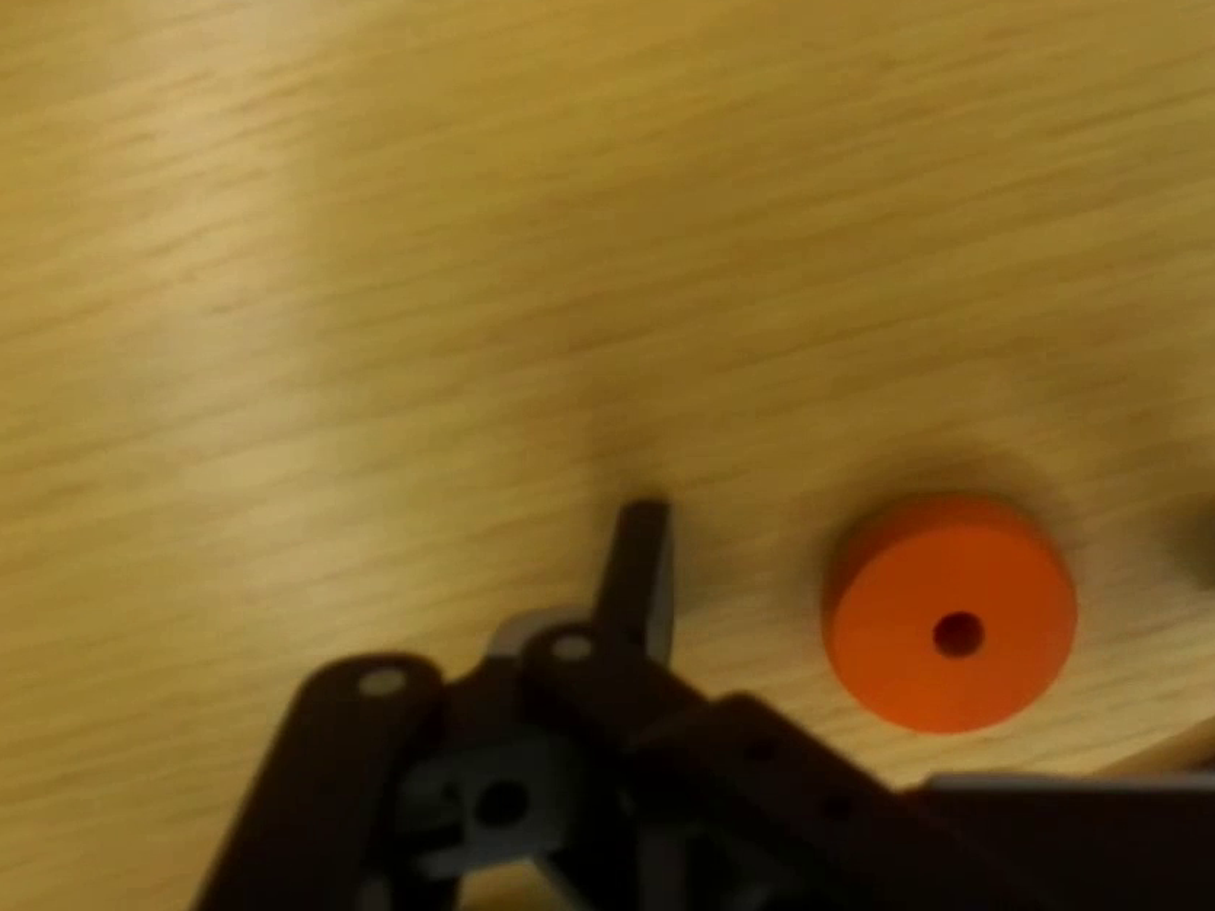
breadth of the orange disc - 1.4 inches
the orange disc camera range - 6.0 inches
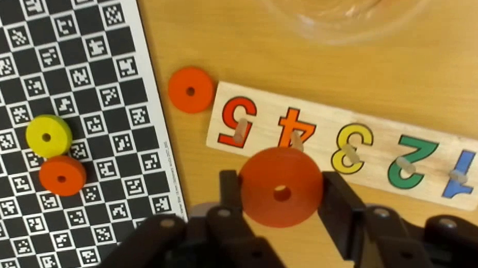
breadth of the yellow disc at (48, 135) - 1.5 inches
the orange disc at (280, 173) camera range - 6.2 inches
